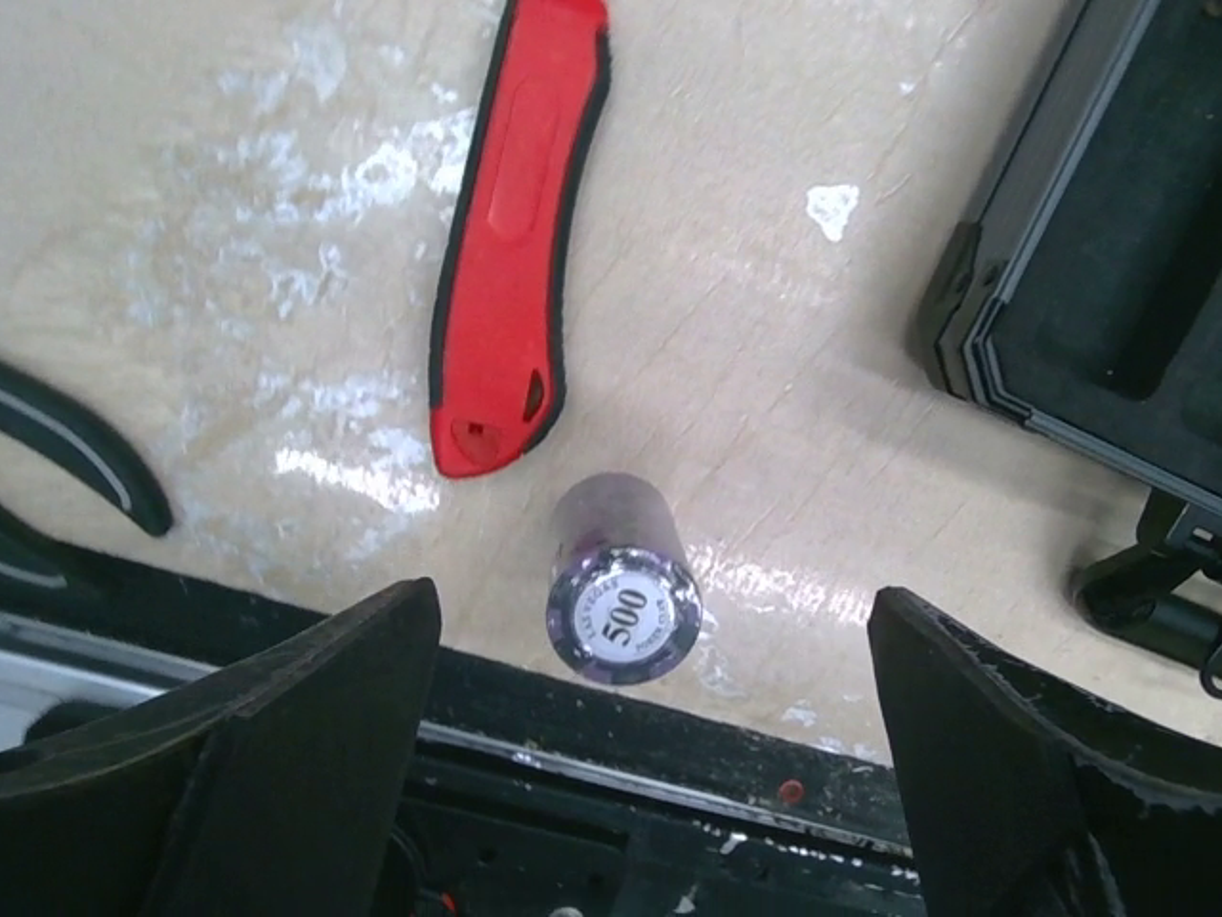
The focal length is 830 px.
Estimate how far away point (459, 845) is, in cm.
29.2
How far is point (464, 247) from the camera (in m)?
0.229
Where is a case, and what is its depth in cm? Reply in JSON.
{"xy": [1209, 304], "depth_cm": 22.5}
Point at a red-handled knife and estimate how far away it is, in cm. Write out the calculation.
Position in the image: (495, 325)
Edges: (454, 228), (565, 244)
Size in the image = sqrt((565 - 454)**2 + (244 - 228)**2) = 112 px
Physical size ~ 3.1 cm
Depth = focal length * physical size / size in the image = 830 * 3.1 / 112 = 23.0 cm
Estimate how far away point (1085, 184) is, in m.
0.213
